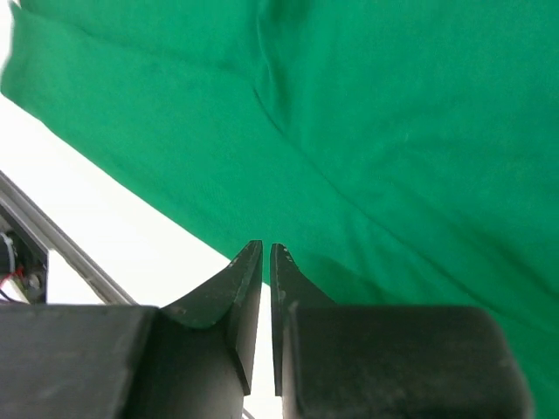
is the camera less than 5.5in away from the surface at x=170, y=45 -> No.
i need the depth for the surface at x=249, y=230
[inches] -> Maybe 8.5in.
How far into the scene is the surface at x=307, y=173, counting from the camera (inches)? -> Approximately 7.3in.
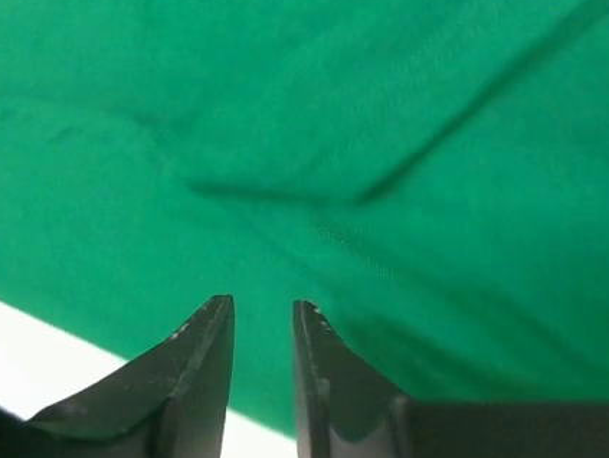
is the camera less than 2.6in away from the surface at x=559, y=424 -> Yes.
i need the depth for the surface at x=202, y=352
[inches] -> Maybe 4.2in.
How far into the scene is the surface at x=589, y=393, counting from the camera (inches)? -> Approximately 6.2in.
